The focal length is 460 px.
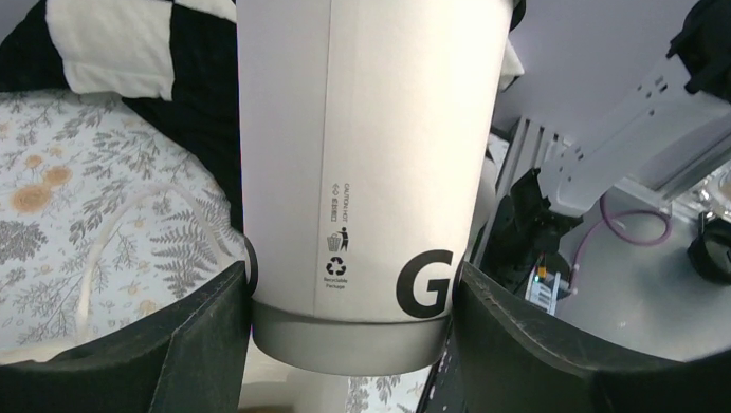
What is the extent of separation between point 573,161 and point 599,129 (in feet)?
0.139

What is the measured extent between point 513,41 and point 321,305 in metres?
0.781

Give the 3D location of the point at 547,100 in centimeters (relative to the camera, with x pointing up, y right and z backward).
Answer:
(19.4, 33.4, -83.4)

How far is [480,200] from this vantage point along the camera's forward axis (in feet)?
2.248

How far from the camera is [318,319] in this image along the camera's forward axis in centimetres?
11.3

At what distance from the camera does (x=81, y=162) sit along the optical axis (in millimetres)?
588

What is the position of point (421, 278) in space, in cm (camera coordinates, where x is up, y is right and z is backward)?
(-1.8, 1.4, -11.4)

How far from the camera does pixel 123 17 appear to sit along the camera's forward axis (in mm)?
549

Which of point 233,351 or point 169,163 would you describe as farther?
point 169,163

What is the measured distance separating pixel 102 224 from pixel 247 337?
1.659 feet

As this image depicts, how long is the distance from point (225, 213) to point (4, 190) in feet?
0.852

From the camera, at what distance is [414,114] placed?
0.105m

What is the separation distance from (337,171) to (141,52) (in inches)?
22.38

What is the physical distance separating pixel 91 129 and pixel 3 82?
0.392ft

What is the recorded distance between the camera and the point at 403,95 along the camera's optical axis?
0.104 m

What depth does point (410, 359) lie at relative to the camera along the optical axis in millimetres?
118

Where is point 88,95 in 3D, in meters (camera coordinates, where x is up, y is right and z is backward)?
(0.161, -0.401, -0.651)

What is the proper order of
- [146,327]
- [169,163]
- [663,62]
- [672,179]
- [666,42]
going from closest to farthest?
[146,327], [663,62], [169,163], [666,42], [672,179]

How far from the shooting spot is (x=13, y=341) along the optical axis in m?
0.454

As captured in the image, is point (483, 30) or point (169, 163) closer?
point (483, 30)

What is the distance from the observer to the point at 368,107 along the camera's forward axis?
0.338ft

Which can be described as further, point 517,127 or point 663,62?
point 517,127

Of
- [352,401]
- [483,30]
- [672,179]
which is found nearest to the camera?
[483,30]
